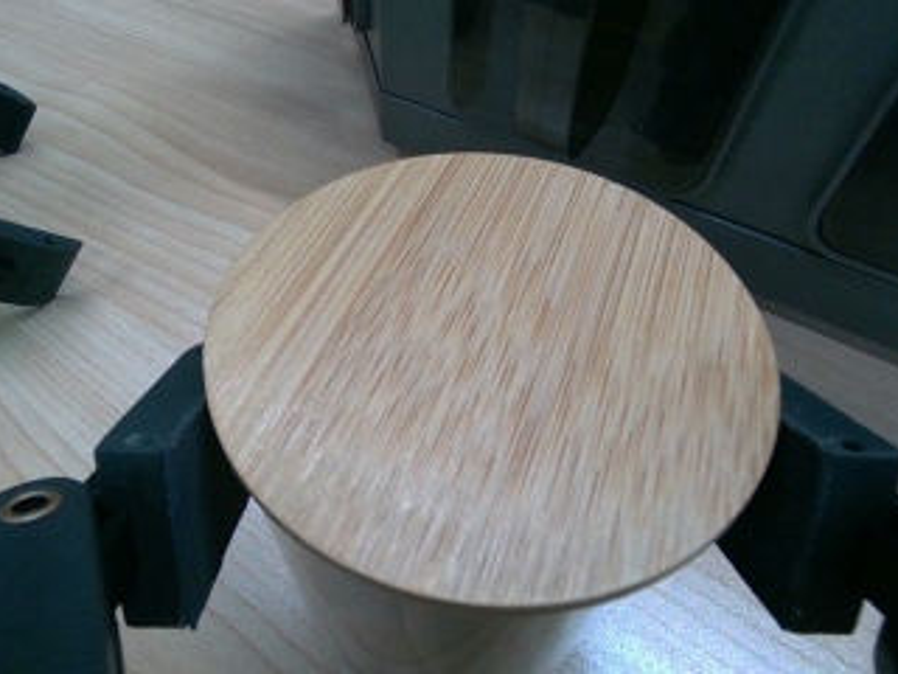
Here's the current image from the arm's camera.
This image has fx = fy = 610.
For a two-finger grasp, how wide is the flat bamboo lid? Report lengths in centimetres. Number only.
5.7
